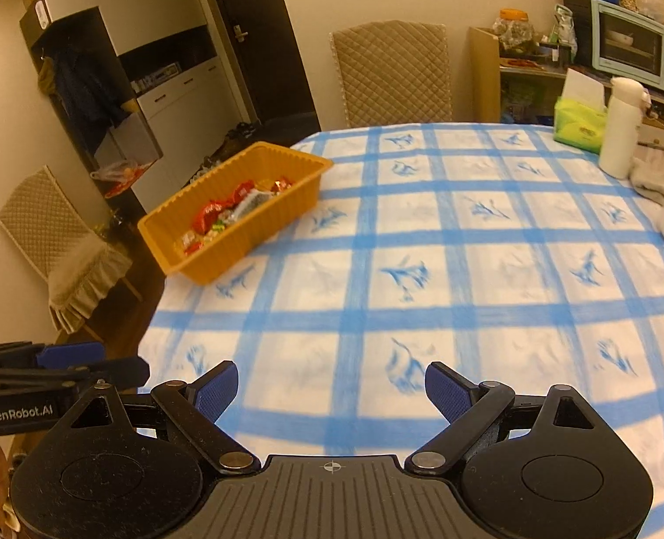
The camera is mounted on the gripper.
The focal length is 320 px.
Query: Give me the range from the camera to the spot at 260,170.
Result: 0.583 meters
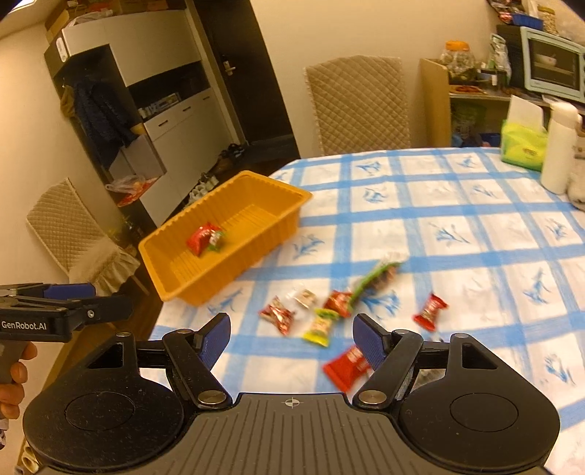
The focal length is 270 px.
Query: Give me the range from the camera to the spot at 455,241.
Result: 0.354 meters
